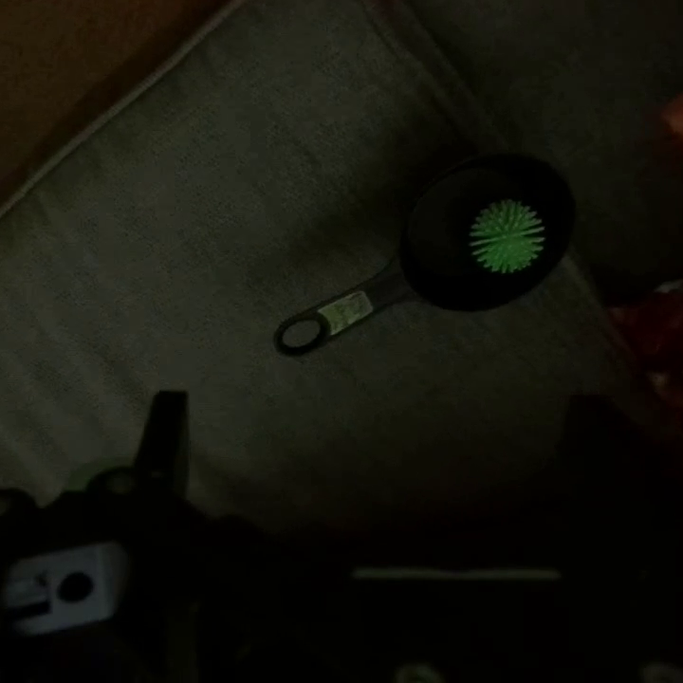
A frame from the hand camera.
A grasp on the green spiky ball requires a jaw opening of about 0.04 m.
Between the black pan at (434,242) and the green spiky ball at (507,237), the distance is 0.04 m.
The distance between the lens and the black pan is 0.39 m.
